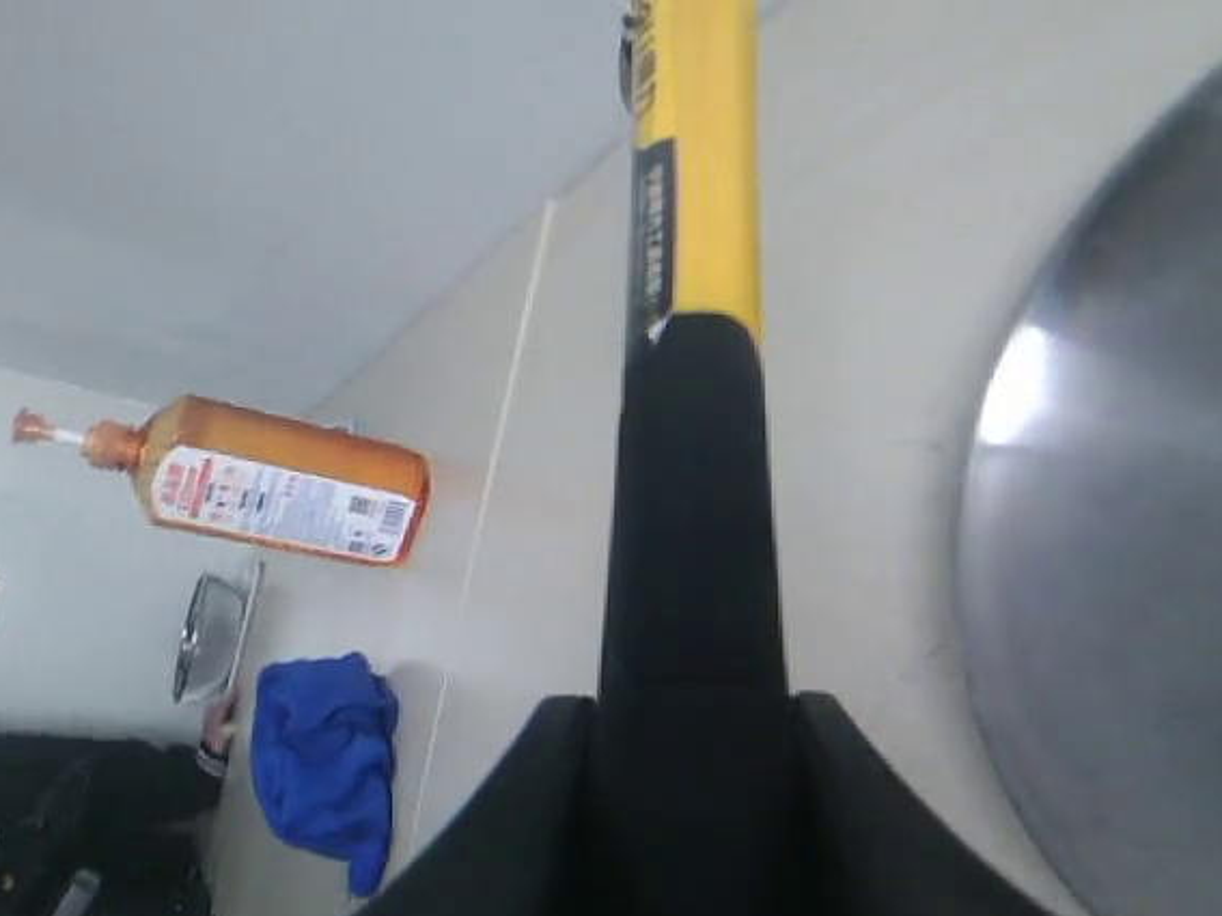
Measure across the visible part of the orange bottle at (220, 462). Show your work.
Actual span ≈ 9.9 cm
Edge pixels: (207, 532), (231, 405)
Span in pixels = sqrt((231 - 207)^2 + (532 - 405)^2) = 129 px
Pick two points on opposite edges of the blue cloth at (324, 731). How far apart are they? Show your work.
Actual span ≈ 14.3 cm
Edge pixels: (318, 852), (328, 660)
Span in pixels = sqrt((328 - 318)^2 + (852 - 660)^2) = 192 px
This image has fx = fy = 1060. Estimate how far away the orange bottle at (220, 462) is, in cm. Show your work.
Distance from the camera = focal length * actual span / span in pixels = 1060 * 9.9 / 129 = 81.3 cm
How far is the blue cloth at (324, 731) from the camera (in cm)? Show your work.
Distance from the camera = focal length * actual span / span in pixels = 1060 * 14.3 / 192 = 78.9 cm
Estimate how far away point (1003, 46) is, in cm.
34.6
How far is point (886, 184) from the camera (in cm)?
38.2
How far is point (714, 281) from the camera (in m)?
0.115
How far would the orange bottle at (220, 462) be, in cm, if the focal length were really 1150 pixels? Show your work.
Distance from the camera = focal length * actual span / span in pixels = 1150 * 9.9 / 129 = 88.3 cm
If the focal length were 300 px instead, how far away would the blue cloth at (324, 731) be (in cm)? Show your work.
Distance from the camera = focal length * actual span / span in pixels = 300 * 14.3 / 192 = 22.3 cm
